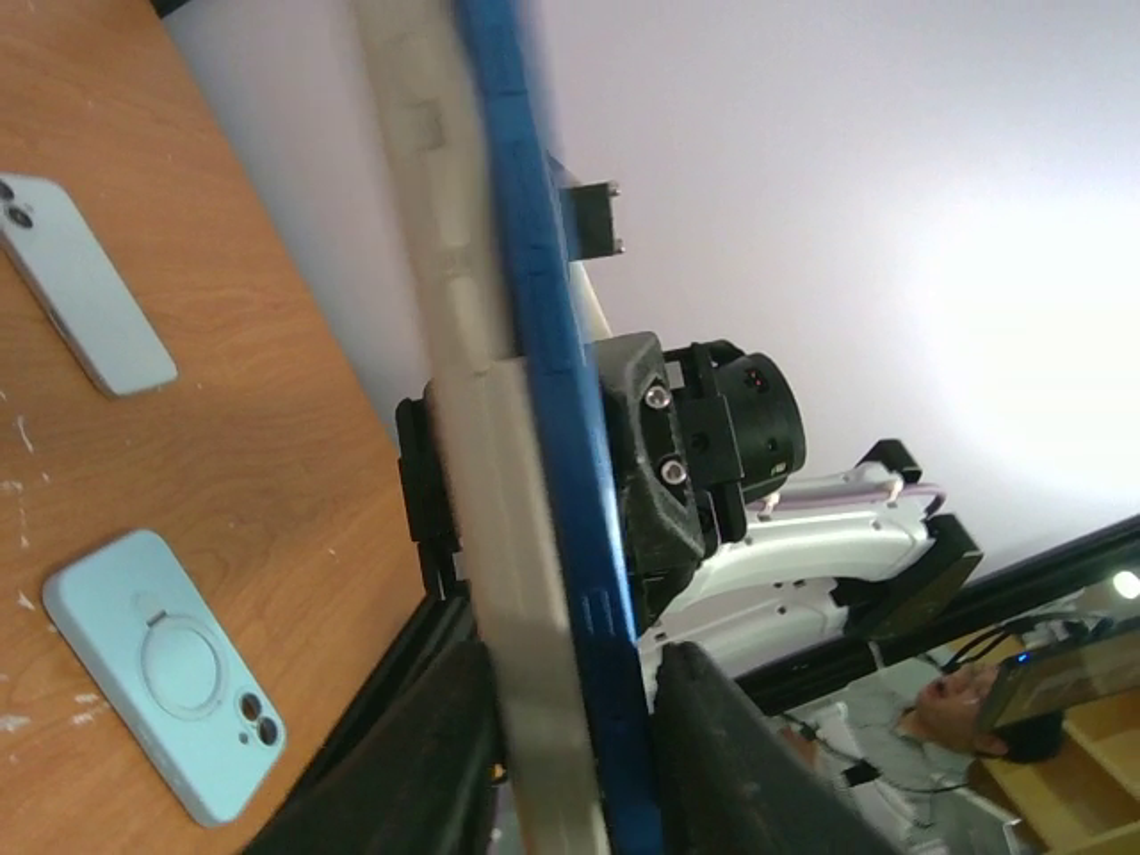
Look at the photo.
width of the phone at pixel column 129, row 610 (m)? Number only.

0.072

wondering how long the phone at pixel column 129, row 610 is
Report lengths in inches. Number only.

5.9

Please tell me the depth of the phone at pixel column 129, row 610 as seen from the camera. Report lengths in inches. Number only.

13.7

